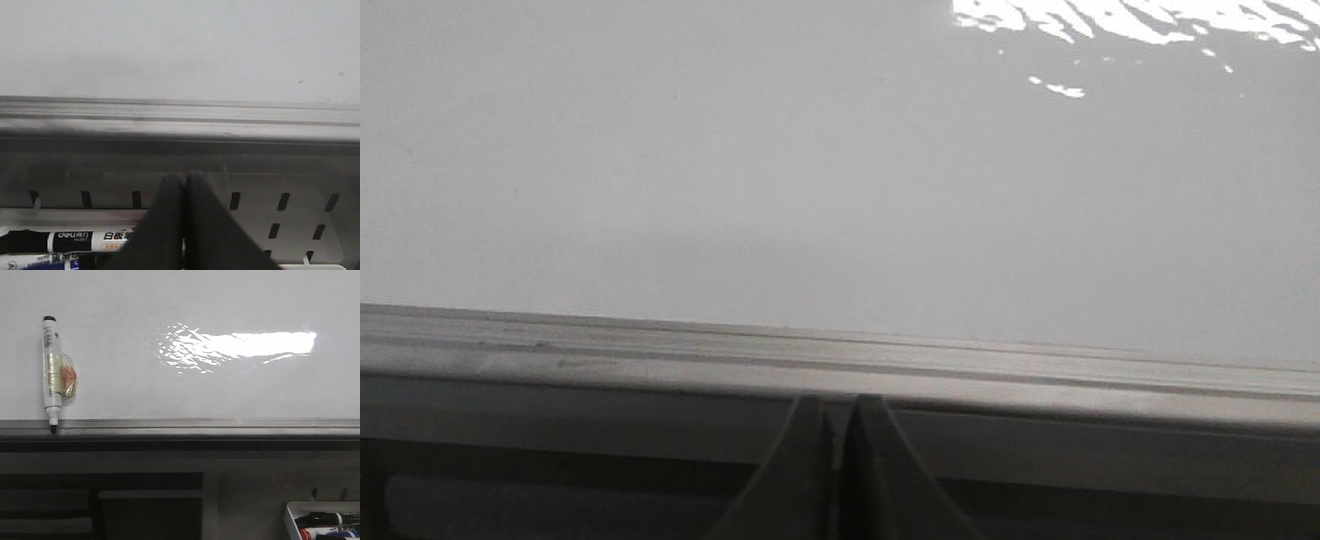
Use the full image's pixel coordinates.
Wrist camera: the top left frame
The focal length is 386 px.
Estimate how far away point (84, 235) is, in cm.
29.1
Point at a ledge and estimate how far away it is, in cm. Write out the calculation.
Pixel: (183, 113)
Endpoints: (182, 136), (183, 102)
Apparent size = √((183 − 182)² + (136 − 102)²) = 34 px
Physical size ≈ 1.7 cm
Distance from the camera = focal length × physical size / apparent size = 386 × 1.7 / 34 = 19.3 cm
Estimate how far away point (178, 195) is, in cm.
9.7
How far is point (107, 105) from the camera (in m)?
0.195
